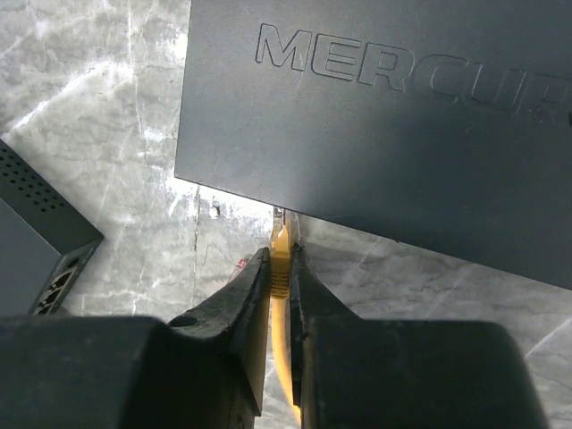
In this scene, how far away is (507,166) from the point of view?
98 millimetres

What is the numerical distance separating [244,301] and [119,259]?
118mm

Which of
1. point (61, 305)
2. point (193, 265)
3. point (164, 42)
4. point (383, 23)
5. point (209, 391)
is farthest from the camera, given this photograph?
point (61, 305)

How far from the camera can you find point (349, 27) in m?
0.099

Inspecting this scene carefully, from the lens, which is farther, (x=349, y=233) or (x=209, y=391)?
(x=349, y=233)

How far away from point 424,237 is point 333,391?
87 millimetres

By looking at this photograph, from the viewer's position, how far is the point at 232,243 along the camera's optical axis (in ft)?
0.520

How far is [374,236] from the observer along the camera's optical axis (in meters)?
0.140

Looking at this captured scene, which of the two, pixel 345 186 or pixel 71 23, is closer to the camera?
pixel 345 186

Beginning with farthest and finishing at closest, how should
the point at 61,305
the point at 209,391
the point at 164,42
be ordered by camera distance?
the point at 61,305 → the point at 164,42 → the point at 209,391

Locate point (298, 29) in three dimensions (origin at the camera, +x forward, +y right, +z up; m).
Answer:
(0.103, 0.002, 0.054)

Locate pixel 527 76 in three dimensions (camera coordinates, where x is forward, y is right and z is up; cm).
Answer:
(9.0, 6.1, 3.5)

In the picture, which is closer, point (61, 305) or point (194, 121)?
point (194, 121)

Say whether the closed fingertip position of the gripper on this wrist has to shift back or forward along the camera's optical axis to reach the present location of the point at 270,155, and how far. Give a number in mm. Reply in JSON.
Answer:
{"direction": "back", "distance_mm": 33}

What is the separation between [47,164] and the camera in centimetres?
17.5

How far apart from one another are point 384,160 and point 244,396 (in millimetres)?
74

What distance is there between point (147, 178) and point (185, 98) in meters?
0.057

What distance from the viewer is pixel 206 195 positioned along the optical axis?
15.5cm

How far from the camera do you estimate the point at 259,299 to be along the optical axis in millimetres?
100

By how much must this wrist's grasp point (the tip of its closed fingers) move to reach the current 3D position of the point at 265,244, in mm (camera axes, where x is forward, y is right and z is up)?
(5, -6, 4)

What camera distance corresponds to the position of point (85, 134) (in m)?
0.164

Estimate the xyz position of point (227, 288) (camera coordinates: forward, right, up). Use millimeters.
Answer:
(100, -18, -21)

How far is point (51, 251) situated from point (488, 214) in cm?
17.4

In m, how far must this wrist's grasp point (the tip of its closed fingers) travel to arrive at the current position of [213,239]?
0.034

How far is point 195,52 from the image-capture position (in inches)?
4.46

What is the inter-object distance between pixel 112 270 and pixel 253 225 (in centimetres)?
8.6

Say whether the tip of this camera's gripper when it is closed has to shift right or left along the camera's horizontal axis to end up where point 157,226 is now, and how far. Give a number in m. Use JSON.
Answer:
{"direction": "left", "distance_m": 0.059}
